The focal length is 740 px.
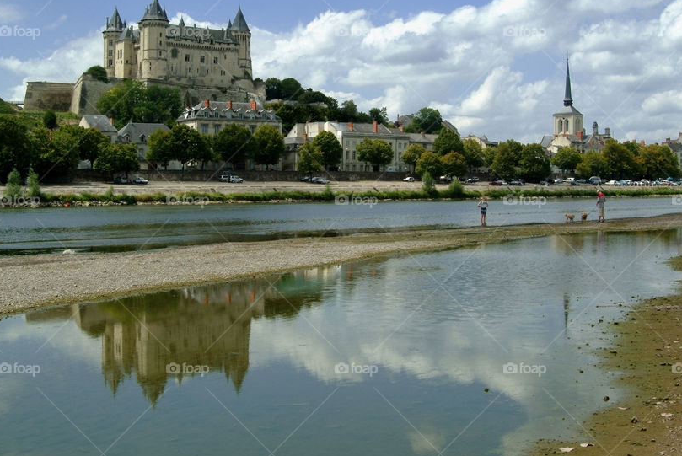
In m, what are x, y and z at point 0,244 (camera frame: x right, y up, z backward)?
(-15.19, -0.71, -32.95)

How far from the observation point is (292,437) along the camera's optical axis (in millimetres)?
9453

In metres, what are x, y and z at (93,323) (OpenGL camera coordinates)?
(-5.22, -2.01, -15.59)

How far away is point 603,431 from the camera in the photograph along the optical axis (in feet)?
29.7

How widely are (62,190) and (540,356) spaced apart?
6473 centimetres

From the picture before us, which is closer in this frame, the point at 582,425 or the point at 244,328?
the point at 582,425

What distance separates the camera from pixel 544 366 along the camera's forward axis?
1208cm

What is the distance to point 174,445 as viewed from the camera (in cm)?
928

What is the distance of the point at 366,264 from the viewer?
25722 mm

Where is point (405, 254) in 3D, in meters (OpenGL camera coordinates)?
(2.50, -1.04, -28.49)

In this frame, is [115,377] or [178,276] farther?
[178,276]

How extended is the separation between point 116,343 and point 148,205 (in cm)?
5403

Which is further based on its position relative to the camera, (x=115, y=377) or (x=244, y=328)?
(x=244, y=328)

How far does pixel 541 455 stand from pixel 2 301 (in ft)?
44.9

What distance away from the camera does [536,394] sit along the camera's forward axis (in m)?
10.7

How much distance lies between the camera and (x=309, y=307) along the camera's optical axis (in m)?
17.6

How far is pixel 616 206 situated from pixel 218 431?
6776cm

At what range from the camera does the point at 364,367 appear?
1237 centimetres

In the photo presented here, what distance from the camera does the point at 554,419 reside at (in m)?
9.68

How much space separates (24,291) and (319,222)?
30.3 metres

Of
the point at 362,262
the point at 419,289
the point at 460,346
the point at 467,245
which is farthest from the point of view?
the point at 467,245

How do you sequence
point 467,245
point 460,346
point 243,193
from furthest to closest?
point 243,193, point 467,245, point 460,346

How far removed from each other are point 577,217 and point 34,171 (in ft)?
167
